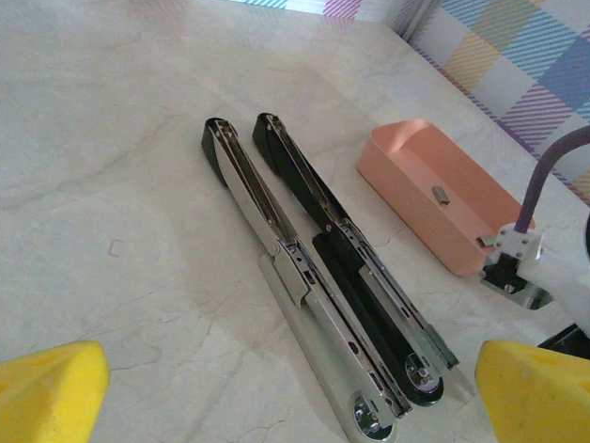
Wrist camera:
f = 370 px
the point at [531, 317] depth from viewpoint: 0.37 m
the point at [535, 138]–the point at [321, 383] distance: 0.69 m
lens-to-point at [321, 383] distance: 0.24 m
